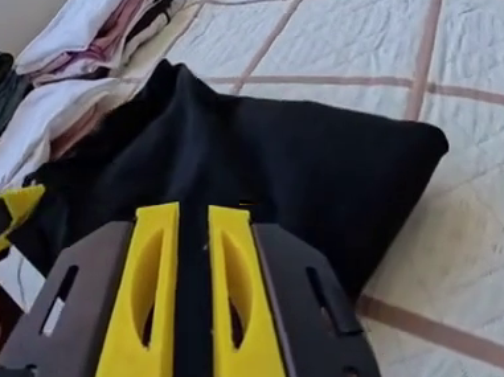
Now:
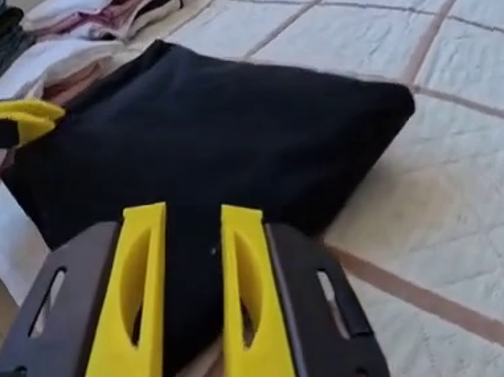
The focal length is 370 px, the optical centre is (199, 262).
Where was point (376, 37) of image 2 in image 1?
[378, 27]
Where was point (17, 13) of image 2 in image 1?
[8, 59]
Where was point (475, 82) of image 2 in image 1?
[491, 67]
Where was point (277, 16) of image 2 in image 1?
[269, 17]
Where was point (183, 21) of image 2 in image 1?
[174, 38]
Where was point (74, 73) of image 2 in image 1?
[77, 120]
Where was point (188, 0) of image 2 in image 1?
[174, 13]
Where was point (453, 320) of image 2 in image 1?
[495, 363]
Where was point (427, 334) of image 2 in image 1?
out of view
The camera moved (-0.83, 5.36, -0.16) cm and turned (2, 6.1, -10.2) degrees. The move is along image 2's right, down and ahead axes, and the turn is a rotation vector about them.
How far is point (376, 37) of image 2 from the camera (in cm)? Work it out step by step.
In image 1: (378, 27)
Lens distortion: too large to triangulate
Estimated depth ≈ 34.7 cm
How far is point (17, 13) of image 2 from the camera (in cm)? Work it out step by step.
In image 1: (8, 59)
Lens distortion: too large to triangulate
Estimated depth ≈ 66.8 cm
